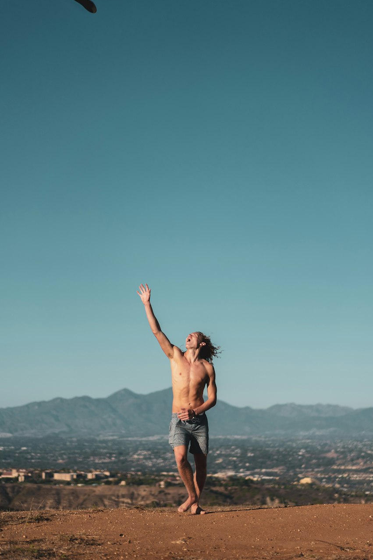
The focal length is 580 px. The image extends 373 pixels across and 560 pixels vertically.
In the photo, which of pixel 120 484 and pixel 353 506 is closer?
pixel 353 506

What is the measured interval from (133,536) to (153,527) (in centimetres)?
65

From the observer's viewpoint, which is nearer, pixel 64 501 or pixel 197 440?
pixel 197 440

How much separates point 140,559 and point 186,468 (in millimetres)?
2997

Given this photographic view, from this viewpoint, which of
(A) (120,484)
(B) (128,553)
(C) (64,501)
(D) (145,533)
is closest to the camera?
(B) (128,553)

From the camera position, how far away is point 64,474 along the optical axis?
48.0 meters

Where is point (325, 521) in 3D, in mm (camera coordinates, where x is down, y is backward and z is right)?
(3504, -8487, 2010)

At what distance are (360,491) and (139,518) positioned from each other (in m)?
34.5

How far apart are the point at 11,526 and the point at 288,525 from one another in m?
3.76

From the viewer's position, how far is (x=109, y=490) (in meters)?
35.5

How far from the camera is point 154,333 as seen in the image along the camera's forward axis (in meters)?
9.39

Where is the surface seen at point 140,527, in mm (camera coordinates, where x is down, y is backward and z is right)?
(3256, -7727, -605)

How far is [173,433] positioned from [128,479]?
35.4 meters

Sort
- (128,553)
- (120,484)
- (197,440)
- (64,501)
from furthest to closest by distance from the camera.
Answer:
(120,484) > (64,501) > (197,440) > (128,553)

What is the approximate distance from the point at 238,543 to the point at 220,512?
253 centimetres

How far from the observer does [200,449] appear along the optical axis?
898cm

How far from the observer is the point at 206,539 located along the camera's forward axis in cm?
699

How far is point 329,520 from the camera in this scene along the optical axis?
8.62 metres

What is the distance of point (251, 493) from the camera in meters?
27.4

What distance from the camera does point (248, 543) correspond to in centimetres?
690

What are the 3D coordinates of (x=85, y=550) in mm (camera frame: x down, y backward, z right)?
(2863, -6223, -1066)

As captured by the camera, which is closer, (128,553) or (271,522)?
(128,553)

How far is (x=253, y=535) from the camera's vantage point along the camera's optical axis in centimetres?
739
